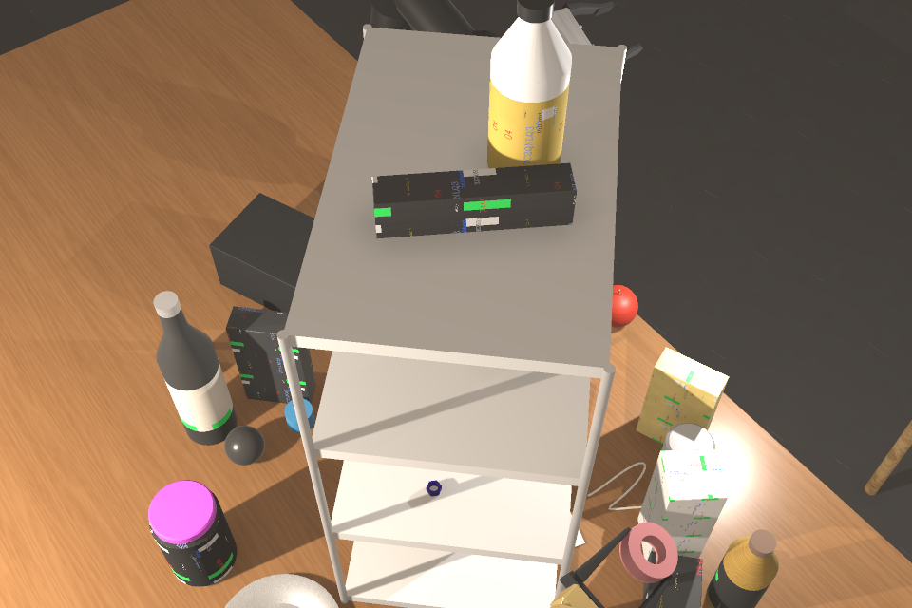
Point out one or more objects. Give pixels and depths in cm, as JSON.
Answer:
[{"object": "ball", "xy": [244, 445], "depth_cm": 143.3}]

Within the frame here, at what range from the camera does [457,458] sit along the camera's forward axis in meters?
1.017

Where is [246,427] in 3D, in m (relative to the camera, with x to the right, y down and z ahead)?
(-0.298, 0.175, 1.454)

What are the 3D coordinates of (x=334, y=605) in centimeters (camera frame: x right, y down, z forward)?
(-15.8, 39.4, 133.5)

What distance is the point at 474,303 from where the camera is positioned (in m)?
0.885

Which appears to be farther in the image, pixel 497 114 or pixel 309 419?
pixel 309 419

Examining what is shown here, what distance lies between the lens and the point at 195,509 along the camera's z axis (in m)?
1.270

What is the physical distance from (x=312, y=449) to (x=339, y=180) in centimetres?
26.8

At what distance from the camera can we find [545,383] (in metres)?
1.070

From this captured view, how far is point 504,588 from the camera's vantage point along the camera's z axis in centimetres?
134.7

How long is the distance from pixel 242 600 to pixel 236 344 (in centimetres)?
34.4

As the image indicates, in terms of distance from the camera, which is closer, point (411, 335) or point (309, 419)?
point (411, 335)

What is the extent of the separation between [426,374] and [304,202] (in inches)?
30.76

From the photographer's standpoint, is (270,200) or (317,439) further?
(270,200)

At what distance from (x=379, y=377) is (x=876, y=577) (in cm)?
76.8

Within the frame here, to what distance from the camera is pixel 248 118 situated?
190.7 cm

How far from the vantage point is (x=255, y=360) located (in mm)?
1449

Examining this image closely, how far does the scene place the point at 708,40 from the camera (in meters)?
3.320
